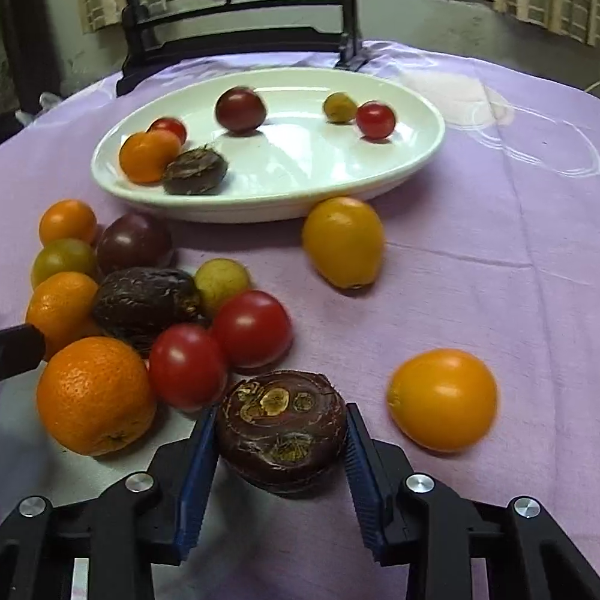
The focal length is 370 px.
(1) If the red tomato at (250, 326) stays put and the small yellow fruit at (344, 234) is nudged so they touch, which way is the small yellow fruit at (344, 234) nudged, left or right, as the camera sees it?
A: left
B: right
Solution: A: left
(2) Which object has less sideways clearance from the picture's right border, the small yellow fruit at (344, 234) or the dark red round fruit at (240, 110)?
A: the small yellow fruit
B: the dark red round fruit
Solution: A: the small yellow fruit
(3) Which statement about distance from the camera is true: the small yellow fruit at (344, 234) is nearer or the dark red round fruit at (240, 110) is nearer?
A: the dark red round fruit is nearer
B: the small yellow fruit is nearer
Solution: B: the small yellow fruit is nearer
